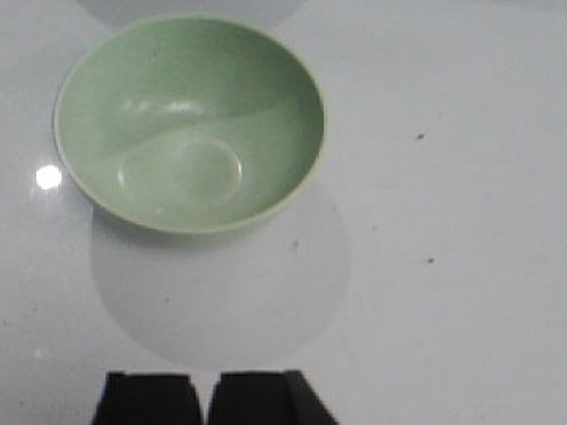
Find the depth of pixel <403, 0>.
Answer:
Pixel <403, 0> sits about 51.4 centimeters away.
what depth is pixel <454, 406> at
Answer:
It's about 38.2 centimeters away.
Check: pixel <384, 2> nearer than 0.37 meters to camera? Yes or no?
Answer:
No
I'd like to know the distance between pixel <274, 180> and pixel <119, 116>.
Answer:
About 9.8 centimeters.
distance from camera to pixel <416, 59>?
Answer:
I'd say 49.0 centimeters.
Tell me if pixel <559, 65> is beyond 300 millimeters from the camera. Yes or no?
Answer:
Yes
